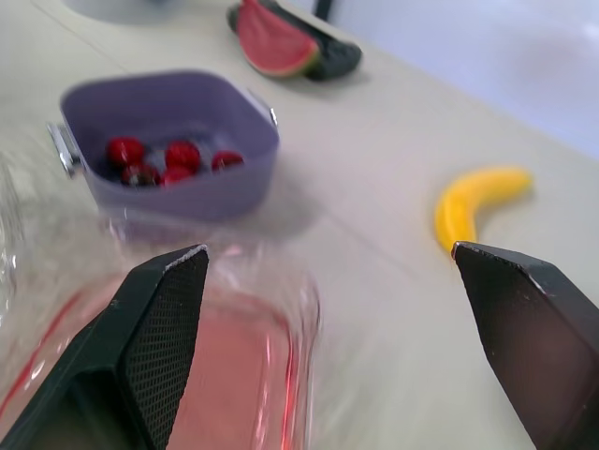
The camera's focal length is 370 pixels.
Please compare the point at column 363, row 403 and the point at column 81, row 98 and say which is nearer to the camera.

The point at column 363, row 403.

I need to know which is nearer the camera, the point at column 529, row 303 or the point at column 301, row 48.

The point at column 529, row 303.

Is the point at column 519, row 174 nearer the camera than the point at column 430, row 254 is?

Nope.

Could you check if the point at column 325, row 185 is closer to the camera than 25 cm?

Nope.

